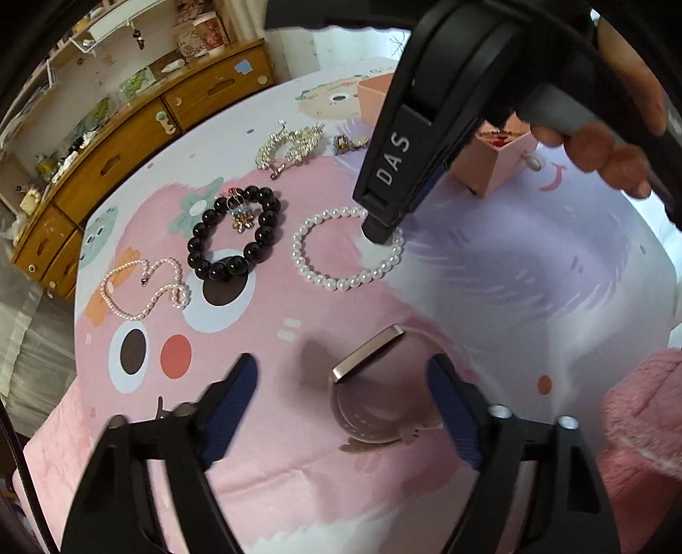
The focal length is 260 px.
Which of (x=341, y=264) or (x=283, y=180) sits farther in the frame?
(x=283, y=180)

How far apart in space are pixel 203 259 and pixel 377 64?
468 mm

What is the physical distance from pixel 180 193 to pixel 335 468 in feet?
1.007

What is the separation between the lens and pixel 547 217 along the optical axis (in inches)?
6.61

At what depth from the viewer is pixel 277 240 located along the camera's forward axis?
0.631 feet

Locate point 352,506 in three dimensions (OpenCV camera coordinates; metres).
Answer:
(0.007, 0.121, 0.110)

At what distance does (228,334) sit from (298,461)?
94 mm

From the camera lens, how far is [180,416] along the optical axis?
64mm

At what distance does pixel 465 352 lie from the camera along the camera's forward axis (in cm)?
13.9

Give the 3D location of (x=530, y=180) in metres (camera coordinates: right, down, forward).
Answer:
(0.183, -0.105, 0.187)

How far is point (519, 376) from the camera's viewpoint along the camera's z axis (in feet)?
0.412

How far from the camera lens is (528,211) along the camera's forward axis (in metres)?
0.173

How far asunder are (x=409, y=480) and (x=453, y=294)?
4.54 inches

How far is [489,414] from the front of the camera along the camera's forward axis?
6.8cm

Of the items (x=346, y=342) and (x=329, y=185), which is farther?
(x=329, y=185)

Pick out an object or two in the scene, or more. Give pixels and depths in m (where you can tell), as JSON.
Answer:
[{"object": "rose-gold clasp", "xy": [367, 354], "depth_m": 0.140}, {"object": "pearl bracelet", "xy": [341, 284]}]

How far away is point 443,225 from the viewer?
177 millimetres

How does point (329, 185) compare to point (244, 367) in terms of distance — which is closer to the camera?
point (244, 367)
